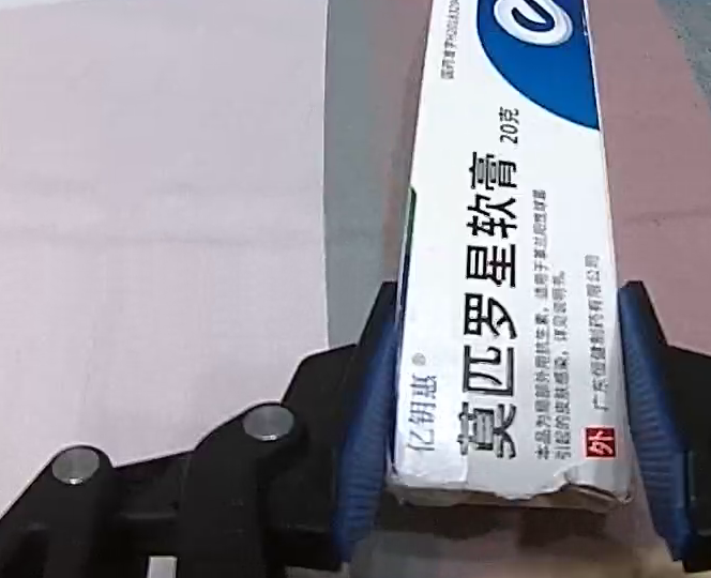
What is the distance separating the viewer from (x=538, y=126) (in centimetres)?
13.1

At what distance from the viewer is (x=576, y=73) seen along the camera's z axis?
13.9 cm

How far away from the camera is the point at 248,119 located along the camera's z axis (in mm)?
190

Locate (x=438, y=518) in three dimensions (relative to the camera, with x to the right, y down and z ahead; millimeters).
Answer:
(15, 50, 137)

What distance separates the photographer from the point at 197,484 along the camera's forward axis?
7.7 cm

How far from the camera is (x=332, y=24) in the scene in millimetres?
210

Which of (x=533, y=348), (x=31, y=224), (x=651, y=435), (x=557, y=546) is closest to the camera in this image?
(x=651, y=435)

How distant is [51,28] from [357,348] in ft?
0.62

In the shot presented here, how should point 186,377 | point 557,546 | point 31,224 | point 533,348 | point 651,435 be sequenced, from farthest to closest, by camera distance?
point 31,224 > point 186,377 > point 557,546 > point 533,348 > point 651,435

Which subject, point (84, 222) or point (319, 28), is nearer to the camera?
point (84, 222)

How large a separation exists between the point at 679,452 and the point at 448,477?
3.7 cm

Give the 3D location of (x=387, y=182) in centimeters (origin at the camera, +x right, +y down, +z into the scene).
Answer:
(0.9, -2.9, 17.8)

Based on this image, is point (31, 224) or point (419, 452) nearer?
point (419, 452)

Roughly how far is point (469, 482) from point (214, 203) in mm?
108

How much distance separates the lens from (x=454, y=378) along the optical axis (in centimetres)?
10.7

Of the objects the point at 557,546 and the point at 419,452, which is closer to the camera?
the point at 419,452

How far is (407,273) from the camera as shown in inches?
4.55

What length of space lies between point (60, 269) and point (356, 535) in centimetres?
12.2

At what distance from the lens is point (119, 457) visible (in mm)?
145

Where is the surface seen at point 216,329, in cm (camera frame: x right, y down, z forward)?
(-3.4, 1.1, 16.0)

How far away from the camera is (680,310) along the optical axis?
155mm

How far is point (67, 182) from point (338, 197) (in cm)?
8.2

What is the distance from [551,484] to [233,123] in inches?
5.42
